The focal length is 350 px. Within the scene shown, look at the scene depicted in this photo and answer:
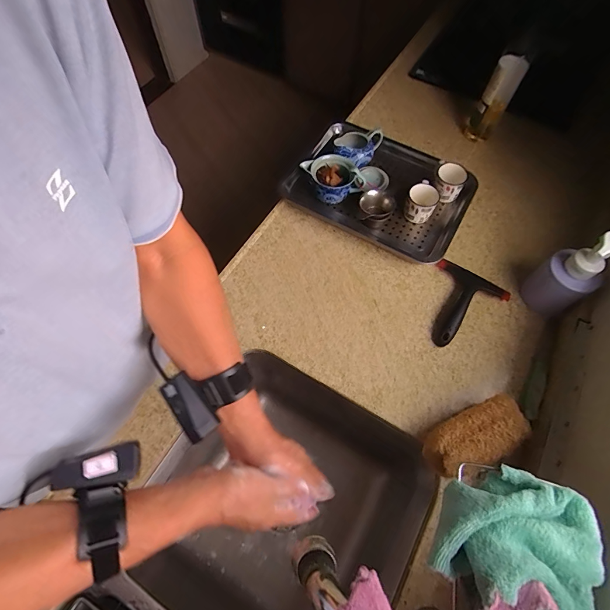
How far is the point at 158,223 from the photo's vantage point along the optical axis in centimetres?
31.4

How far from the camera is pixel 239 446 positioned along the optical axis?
394mm

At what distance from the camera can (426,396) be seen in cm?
57.2

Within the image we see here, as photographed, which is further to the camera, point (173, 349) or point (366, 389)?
point (366, 389)

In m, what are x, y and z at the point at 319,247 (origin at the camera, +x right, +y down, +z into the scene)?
(0.030, -0.114, 0.695)

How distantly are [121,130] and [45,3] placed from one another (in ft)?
0.24

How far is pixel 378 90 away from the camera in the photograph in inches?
35.24

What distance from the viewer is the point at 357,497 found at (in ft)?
2.29

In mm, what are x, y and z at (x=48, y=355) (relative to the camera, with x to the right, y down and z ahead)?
(-195, 38, 265)

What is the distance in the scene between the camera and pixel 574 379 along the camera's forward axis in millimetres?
533

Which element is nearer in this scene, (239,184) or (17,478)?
(17,478)

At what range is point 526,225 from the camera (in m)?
0.72

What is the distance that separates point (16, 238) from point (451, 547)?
37.0 cm

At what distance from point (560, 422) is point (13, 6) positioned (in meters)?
0.68

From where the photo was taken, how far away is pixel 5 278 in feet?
0.67

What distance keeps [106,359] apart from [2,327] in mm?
132

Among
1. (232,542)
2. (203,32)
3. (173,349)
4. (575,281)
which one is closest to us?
(173,349)

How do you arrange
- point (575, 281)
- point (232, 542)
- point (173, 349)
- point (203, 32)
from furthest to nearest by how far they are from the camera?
point (203, 32) > point (232, 542) > point (575, 281) > point (173, 349)

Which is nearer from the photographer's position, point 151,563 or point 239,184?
point 151,563

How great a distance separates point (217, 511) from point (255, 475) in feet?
0.15

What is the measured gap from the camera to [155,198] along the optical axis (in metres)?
0.29

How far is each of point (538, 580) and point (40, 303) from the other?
406mm

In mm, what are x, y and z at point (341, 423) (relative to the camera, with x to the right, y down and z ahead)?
(70, 226, 668)
